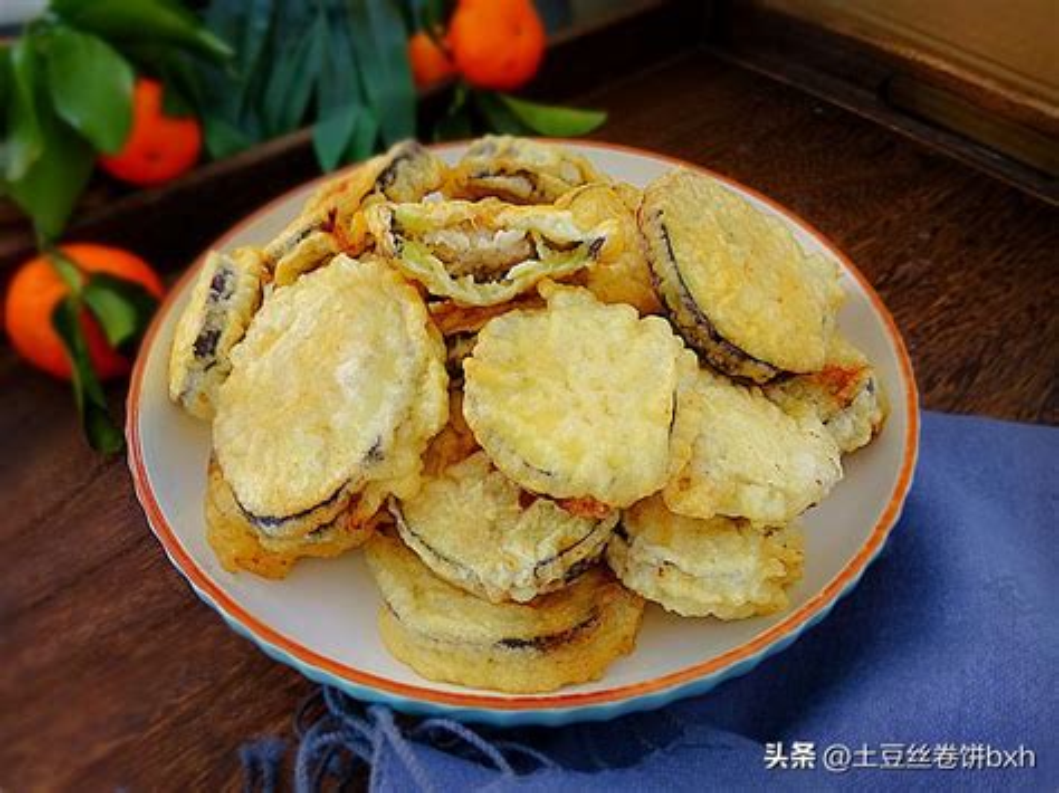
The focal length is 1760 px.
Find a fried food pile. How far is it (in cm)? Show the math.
Pixel: (526, 405)
Edges: (170, 385), (881, 425)
Size in the image = √((881 - 170)² + (425 - 385)²) = 712 px
True size ≈ 21.2 cm
Distance from the camera = focal length × true size / size in the image = 1760 × 21.2 / 712 = 52.4 cm
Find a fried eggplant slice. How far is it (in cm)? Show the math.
Pixel: (331, 398)
Edges: (266, 534), (392, 271)
Size in the image = √((392 - 266)² + (534 - 271)²) = 292 px
True size ≈ 8.7 cm
Distance from the camera = focal length × true size / size in the image = 1760 × 8.7 / 292 = 52.4 cm
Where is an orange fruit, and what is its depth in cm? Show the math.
Pixel: (155, 141)
Edges: (139, 184), (159, 83)
Size in the image = √((159 - 139)² + (184 - 83)²) = 103 px
True size ≈ 4.4 cm
Distance from the camera = focal length × true size / size in the image = 1760 × 4.4 / 103 = 75.2 cm
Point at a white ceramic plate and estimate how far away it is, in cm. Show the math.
Pixel: (349, 590)
Edges: (161, 543), (899, 510)
Size in the image = √((899 - 161)² + (543 - 510)²) = 739 px
True size ≈ 22.5 cm
Distance from the camera = focal length × true size / size in the image = 1760 × 22.5 / 739 = 53.6 cm
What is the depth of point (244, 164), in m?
0.783
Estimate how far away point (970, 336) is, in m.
0.701
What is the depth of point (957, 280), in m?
0.730
